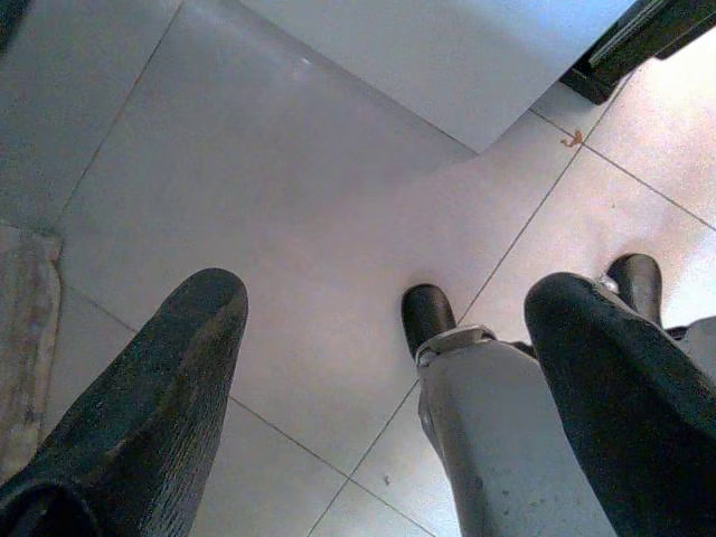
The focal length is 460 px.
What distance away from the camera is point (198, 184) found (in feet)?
2.091

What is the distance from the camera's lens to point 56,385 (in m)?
0.659

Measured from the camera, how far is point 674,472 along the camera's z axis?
6.2 cm

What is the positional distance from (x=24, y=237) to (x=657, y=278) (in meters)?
0.867

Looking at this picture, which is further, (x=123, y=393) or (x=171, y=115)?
(x=171, y=115)

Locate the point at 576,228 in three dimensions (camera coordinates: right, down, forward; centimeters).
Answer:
(28.5, -5.1, 60.3)

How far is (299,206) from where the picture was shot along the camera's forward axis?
62.6 centimetres

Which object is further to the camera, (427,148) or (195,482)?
(427,148)

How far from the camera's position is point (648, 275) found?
0.587 m

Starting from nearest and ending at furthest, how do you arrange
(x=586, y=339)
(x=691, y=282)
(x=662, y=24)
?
(x=586, y=339) → (x=662, y=24) → (x=691, y=282)

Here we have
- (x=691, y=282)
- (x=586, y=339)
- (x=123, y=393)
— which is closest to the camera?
(x=123, y=393)

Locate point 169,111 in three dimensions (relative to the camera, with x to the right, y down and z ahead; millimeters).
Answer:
(-273, -221, 645)

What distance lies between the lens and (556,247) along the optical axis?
60.5cm

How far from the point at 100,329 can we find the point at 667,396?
730mm

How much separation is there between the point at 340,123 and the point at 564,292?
571 mm

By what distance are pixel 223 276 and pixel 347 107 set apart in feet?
1.862

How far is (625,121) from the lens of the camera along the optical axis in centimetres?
60.1

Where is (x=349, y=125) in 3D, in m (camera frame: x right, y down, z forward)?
(-0.016, -0.192, 0.621)

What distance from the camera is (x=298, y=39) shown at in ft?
2.047

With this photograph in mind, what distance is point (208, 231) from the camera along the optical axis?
637 millimetres

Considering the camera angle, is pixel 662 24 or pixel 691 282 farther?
pixel 691 282

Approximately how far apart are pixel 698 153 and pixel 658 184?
6.4 centimetres
